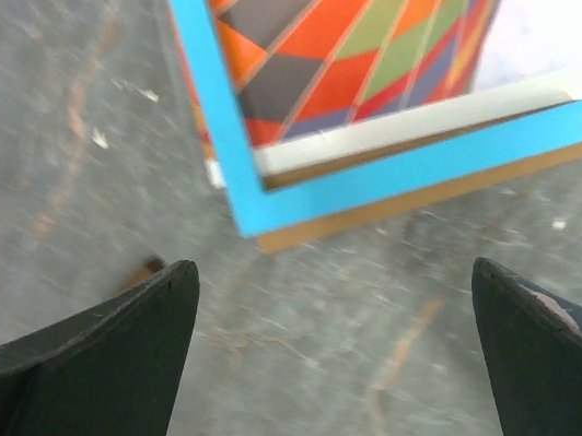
In camera coordinates, the spot at pixel x=259, y=80 has a depth of 11.1 inches.
Seen from the camera, the spot at pixel x=377, y=396 lies at a depth of 11.5 inches.
In this image, the depth of the spot at pixel x=70, y=108 is roughly 13.0 inches.
When the spot at pixel x=520, y=269 and the spot at pixel x=147, y=200 are compared by distance to the camera, the closer is the spot at pixel x=520, y=269.
Seen from the camera, the spot at pixel x=425, y=47 lies at a depth of 9.9 inches.
Straight-line distance, the spot at pixel x=259, y=80 to the spot at pixel x=70, y=108: 5.4 inches.
The range from the camera to the spot at pixel x=407, y=396 is 11.3 inches.
